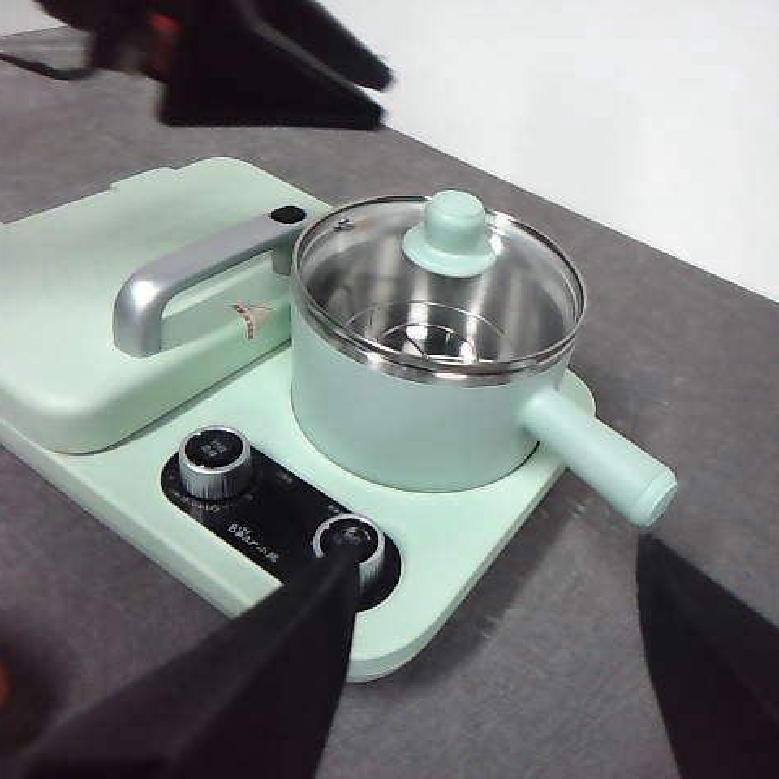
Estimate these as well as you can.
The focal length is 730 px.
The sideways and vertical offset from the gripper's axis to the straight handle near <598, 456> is 5 cm to the right and 9 cm down.
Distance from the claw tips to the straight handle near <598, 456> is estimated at 24 cm.
